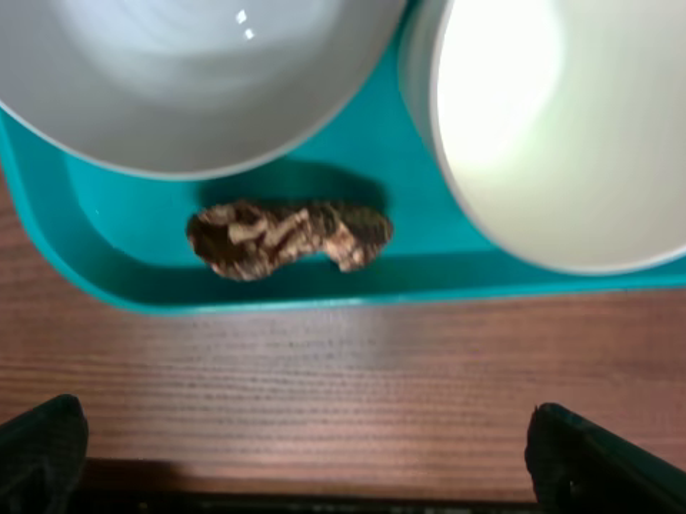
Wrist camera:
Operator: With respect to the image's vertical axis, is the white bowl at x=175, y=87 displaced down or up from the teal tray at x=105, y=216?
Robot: up
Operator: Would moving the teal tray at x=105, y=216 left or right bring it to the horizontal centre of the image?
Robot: right
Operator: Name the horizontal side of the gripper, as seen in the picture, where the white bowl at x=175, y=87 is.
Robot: left
